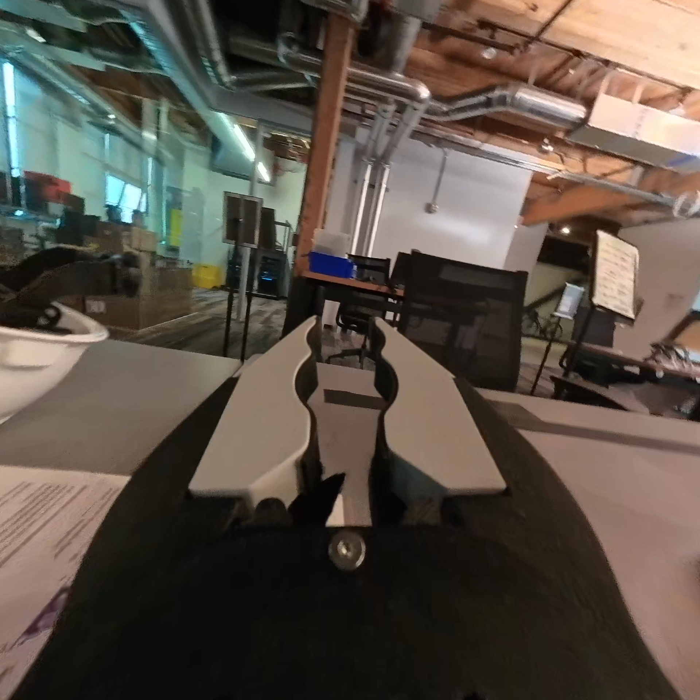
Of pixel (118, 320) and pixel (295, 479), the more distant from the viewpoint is pixel (118, 320).
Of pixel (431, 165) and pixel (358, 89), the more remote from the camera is pixel (431, 165).
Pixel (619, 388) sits 328 centimetres from the camera.
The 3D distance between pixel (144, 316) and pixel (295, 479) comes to 336 centimetres.
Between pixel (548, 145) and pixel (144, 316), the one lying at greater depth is pixel (548, 145).
